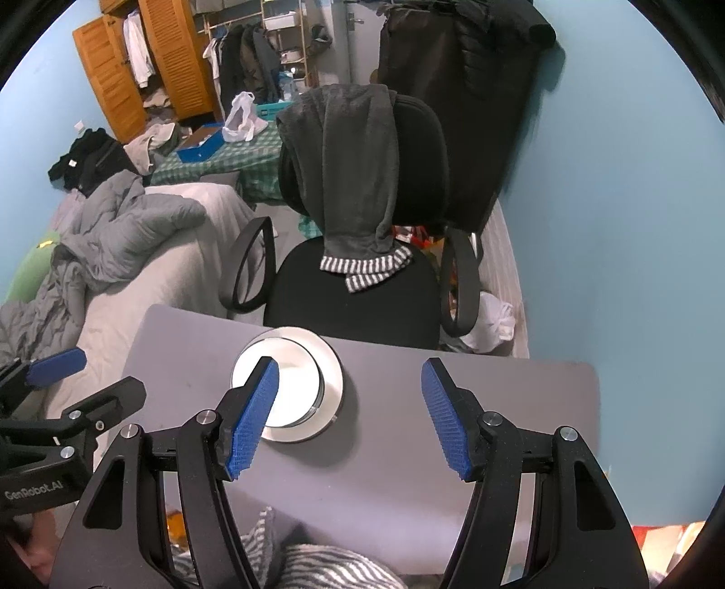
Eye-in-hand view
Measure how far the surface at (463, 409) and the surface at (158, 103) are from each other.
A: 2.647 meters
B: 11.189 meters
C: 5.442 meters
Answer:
A: 2.647 meters
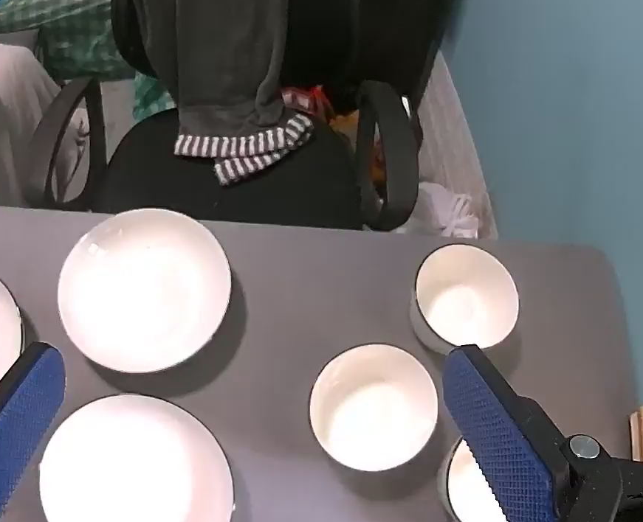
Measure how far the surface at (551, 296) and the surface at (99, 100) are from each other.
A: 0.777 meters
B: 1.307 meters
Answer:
A: 0.777 meters
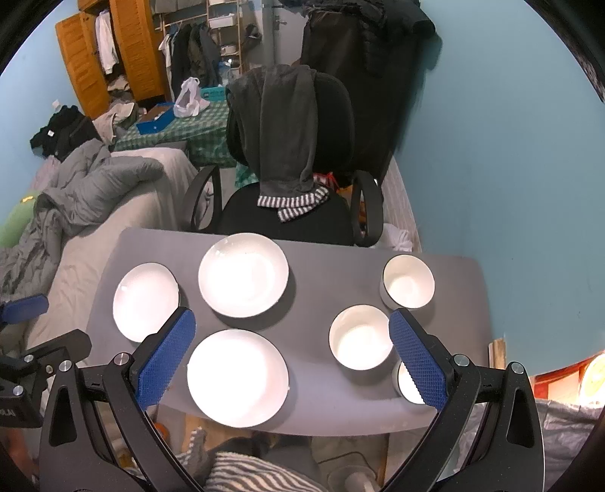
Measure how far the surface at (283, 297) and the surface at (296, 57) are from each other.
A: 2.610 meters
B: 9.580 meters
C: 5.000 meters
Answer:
A: 2.610 meters
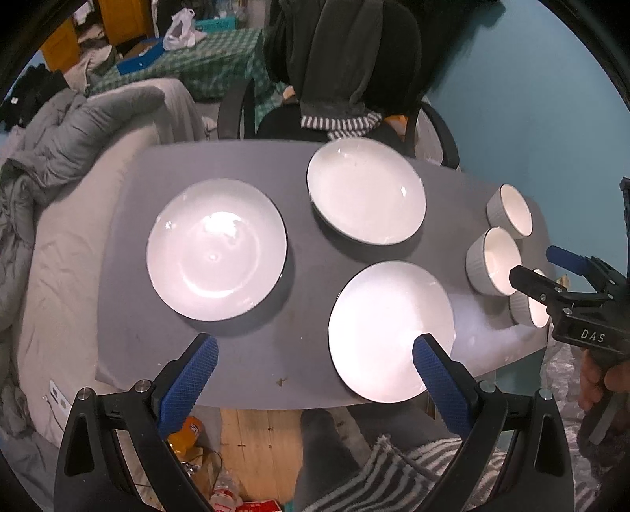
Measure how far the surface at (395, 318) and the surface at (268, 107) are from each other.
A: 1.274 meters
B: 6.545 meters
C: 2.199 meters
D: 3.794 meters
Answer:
A: 1.274 meters
